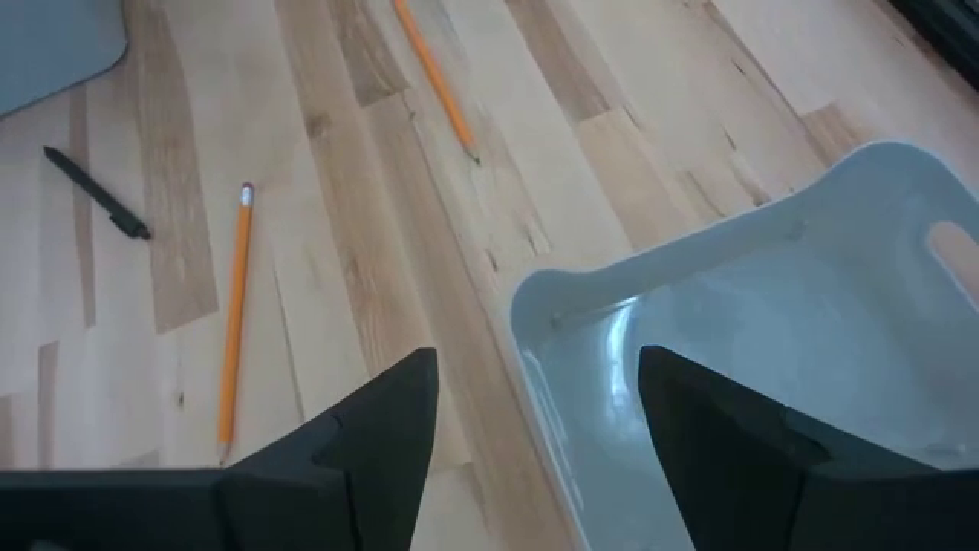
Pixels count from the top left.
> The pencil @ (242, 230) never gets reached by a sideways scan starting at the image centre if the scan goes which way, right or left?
right
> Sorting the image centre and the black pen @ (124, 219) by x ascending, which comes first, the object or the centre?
the object
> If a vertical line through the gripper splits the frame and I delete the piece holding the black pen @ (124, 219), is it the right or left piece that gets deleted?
left
